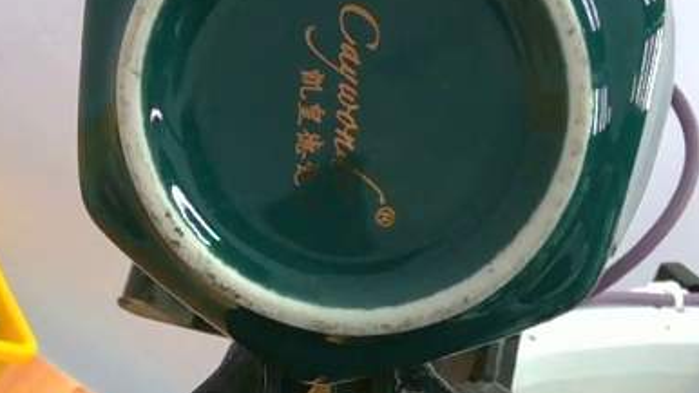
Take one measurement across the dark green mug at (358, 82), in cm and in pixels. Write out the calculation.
Physical size ≈ 6.1 cm
Edges: (82, 82), (670, 82)
Size in pixels = 670 − 82 = 588 px
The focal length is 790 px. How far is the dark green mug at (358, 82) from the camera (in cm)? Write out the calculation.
Distance from the camera = focal length × physical size / size in pixels = 790 × 6.1 / 588 = 8.2 cm
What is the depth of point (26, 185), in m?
0.787
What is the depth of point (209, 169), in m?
0.084
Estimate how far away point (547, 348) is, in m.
0.414
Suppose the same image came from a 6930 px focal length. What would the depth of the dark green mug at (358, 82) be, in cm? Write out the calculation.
Distance from the camera = focal length × physical size / size in pixels = 6930 × 6.1 / 588 = 71.9 cm
